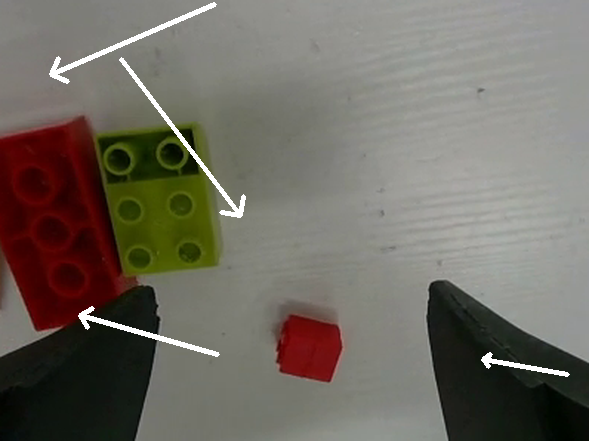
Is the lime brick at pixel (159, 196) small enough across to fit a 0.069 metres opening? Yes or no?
Yes
